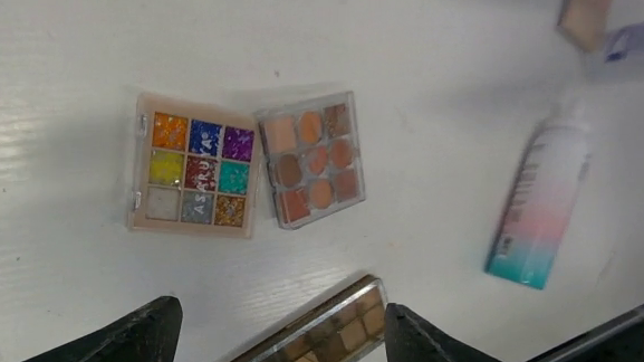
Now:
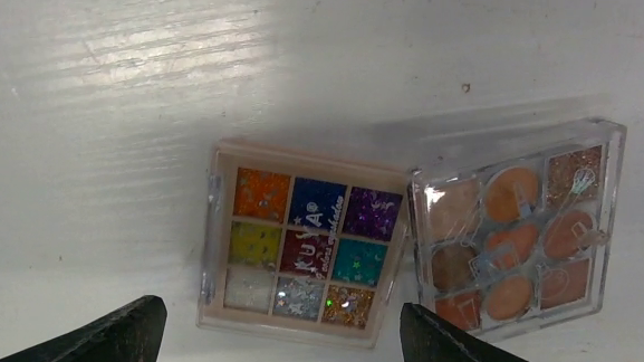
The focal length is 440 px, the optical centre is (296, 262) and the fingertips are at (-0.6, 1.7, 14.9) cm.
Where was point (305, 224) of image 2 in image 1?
[199, 151]
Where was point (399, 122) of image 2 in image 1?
[245, 89]
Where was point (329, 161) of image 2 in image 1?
[210, 111]
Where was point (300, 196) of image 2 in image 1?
[195, 132]
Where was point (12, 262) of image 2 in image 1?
out of view
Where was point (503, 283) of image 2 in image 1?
[317, 183]
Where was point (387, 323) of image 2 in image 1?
[257, 220]
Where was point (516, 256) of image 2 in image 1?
[320, 165]
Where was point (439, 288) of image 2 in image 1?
[285, 185]
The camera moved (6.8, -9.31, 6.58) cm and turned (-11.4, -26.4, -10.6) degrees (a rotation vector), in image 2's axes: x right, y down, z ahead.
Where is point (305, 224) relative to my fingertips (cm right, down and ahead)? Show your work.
Match in image 1: (199, 151)
Lens distortion: small
Corrected for the turn = (199, 151) rotated by (11.4, 26.4, 10.6) degrees = (439, 50)
Disparity in y = 50 - 224 = -174 px
Pixels from centre = 50 - 262 = -212 px
Depth = (focal length * move down - pixels from centre * move ahead) / disparity = (440 * (-9.31) - (-212) * 6.58) / (-174) = (-4096.4 - (-1394.96)) / (-174) = -2701.44 / (-174) = 15.5 cm
Right of the camera = (x - centre x) * depth / focal length = (305 - 296) * 15.5 / 440 = 0.3 cm
Down from the camera = (y - centre y) * depth / focal length = (224 - 262) * 15.5 / 440 = -1.3 cm
Offset = (right, down, depth) - fingertips = (0.3, -1.3, 15.5) - (-0.6, 1.7, 14.9) = (0.9, -3.0, 0.6) cm
Is that point where the fingertips would close? no
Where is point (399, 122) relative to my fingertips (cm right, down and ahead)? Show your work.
Match in image 1: (245, 89)
Lens distortion: small
Corrected for the turn = (245, 89) rotated by (11.4, 26.4, 10.6) degrees = (510, -29)
Disparity in y = -29 - 122 = -151 px
Pixels from centre = -29 - 262 = -291 px
Depth = (focal length * move down - pixels from centre * move ahead) / disparity = (440 * (-9.31) - (-291) * 6.58) / (-151) = (-4096.4 - (-1914.78)) / (-151) = -2181.62 / (-151) = 14.4 cm
Right of the camera = (x - centre x) * depth / focal length = (399 - 296) * 14.4 / 440 = 3.4 cm
Down from the camera = (y - centre y) * depth / focal length = (122 - 262) * 14.4 / 440 = -4.6 cm
Offset = (right, down, depth) - fingertips = (3.4, -4.6, 14.4) - (-0.6, 1.7, 14.9) = (4.0, -6.3, -0.5) cm
Is that point where the fingertips would close? no
